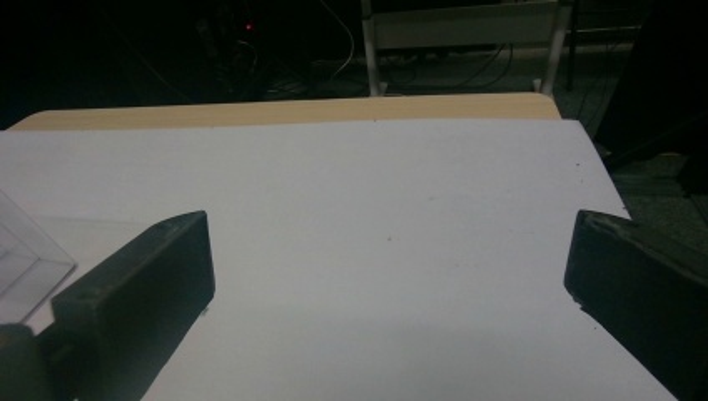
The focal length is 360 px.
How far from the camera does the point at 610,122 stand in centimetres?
108.0

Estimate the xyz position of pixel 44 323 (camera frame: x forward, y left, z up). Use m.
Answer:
(0.255, 0.218, -0.087)

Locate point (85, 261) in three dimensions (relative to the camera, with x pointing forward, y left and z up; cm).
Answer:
(29.5, 21.9, -5.1)

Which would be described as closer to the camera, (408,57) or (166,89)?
(166,89)

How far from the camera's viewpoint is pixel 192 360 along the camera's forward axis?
0.719 ft

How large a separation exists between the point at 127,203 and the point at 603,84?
1.837 m

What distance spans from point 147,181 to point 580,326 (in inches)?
15.26

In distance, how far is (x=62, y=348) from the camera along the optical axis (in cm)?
5.3

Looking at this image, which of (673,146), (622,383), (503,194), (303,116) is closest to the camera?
(622,383)

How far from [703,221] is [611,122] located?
0.354 m

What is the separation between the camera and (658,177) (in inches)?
44.13

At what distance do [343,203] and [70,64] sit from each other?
1.364 m

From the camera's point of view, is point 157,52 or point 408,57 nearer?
point 157,52

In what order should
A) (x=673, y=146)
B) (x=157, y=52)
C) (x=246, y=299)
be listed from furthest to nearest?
(x=157, y=52) → (x=673, y=146) → (x=246, y=299)

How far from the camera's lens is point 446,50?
187.8 centimetres

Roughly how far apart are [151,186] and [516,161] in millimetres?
348

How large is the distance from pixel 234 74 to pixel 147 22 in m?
0.452

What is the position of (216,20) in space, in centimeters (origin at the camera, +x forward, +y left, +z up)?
(166.0, 63.0, 82.3)

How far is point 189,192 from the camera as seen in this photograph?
34.5 centimetres

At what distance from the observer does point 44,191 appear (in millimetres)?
386

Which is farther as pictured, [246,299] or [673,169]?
[673,169]

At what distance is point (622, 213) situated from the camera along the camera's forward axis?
10.06 inches

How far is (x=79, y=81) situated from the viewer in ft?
4.024
